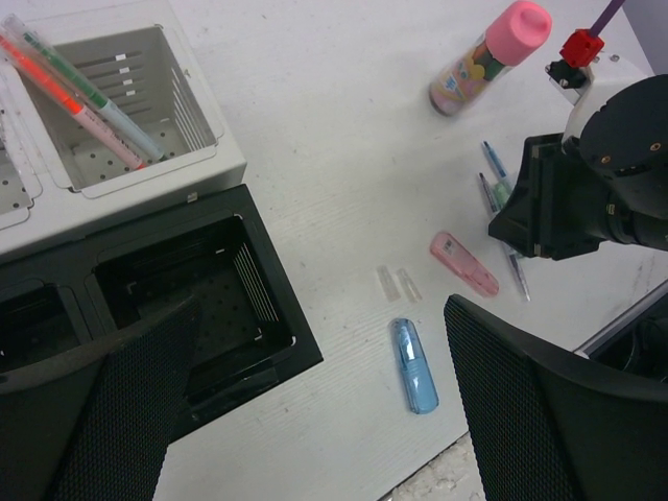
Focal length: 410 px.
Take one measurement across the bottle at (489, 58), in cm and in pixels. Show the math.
Actual size ~ 3.7 cm
Endpoints: (475, 43), (504, 73)
Size in the image = sqrt((504 - 475)**2 + (73 - 43)**2) = 42 px
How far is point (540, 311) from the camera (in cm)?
43.8
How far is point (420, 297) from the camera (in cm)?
39.1
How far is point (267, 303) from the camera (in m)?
0.246
